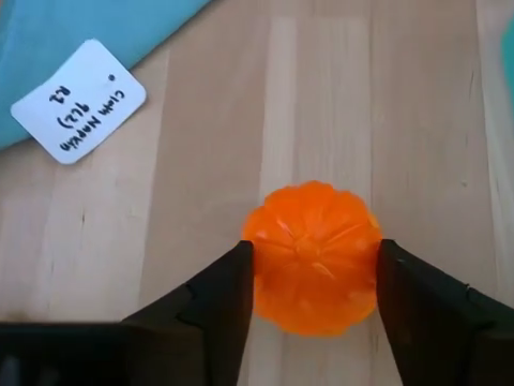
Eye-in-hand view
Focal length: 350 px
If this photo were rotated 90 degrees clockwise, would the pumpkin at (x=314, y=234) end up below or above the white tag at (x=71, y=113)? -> Below
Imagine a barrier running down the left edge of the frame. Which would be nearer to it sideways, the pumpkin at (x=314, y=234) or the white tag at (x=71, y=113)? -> The white tag
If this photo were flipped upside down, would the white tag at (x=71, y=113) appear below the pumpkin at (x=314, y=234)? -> Yes
